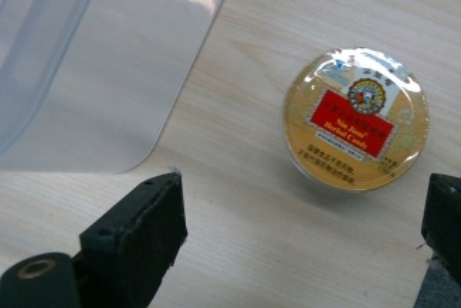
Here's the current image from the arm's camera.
Question: Measure the width of the red label near (365, 131) from the image. (Unit: mm) Answer in a sentence.
Answer: I'd put it at 14 mm.

Question: would the round gold herbal candy tin near (356, 110) be more than 44 mm across
Answer: Yep.

Question: For this image, determine the depth of the red label near (365, 131). (Unit: mm) Answer in a sentence.
Answer: The red label near (365, 131) sits about 147 mm away.

